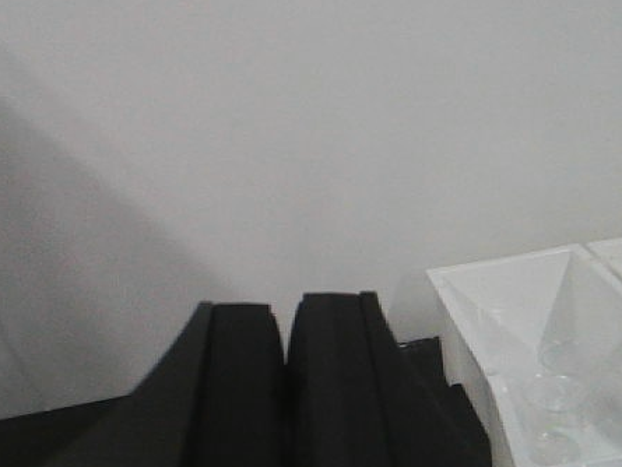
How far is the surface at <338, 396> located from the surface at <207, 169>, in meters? 0.624 meters
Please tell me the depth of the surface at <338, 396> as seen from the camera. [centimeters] 9.0 centimeters
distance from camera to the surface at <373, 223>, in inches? 29.0 inches
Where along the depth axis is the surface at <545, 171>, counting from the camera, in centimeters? 72.9 centimeters
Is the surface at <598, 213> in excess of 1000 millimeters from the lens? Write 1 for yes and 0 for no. 0
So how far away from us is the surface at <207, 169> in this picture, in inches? 27.5 inches
